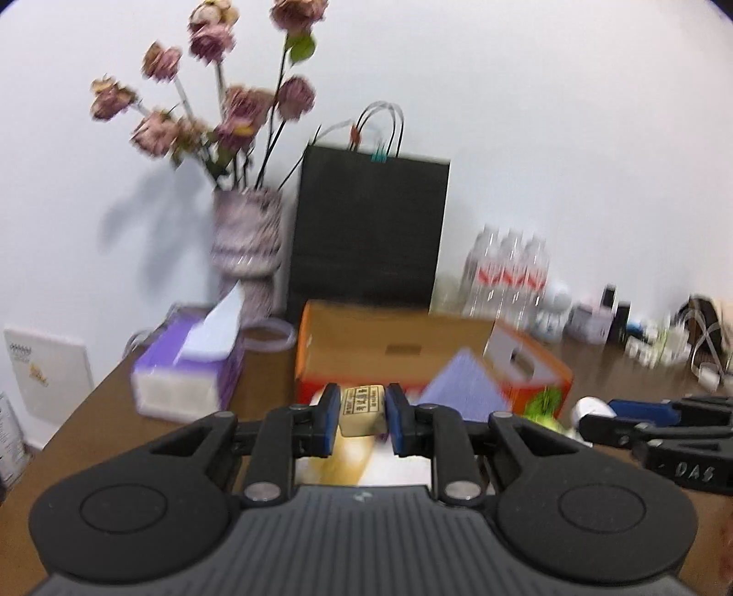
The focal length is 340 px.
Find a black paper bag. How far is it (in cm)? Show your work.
Position in the image: (367, 220)
Edge pixels: (294, 233), (438, 250)
Size in pixels = √((438 - 294)² + (250 - 233)²) = 145 px
True size ≈ 24.9 cm
Depth = focal length · true size / size in pixels = 340 · 24.9 / 145 = 58.4 cm
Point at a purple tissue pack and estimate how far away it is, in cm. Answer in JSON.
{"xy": [172, 388], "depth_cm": 30.8}
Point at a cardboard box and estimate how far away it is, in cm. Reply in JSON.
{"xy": [349, 346], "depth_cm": 55.7}
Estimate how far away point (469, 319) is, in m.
0.566
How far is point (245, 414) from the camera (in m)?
0.360
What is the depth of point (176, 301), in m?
0.690
